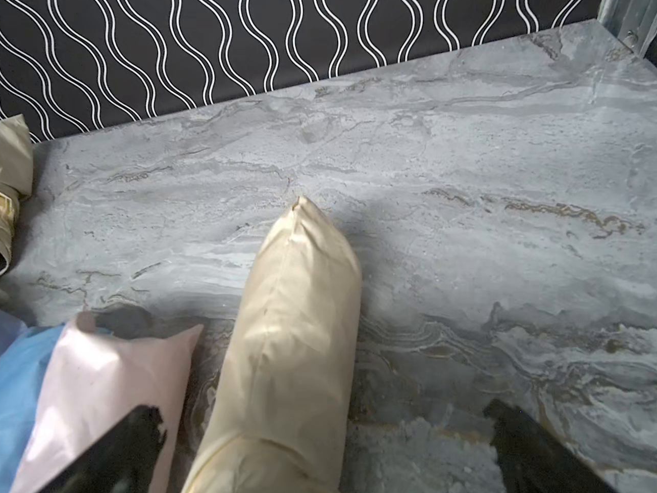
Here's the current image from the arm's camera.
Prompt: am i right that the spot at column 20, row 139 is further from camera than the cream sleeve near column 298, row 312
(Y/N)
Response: Y

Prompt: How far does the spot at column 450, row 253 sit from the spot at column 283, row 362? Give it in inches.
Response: Straight line: 5.1 in.

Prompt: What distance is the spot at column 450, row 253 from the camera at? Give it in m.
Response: Maybe 0.218 m.

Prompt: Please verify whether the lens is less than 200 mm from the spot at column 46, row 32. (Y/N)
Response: N

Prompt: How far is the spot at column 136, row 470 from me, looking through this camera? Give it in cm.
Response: Somewhere near 8.1 cm.

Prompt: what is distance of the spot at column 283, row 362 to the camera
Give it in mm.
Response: That's 141 mm.

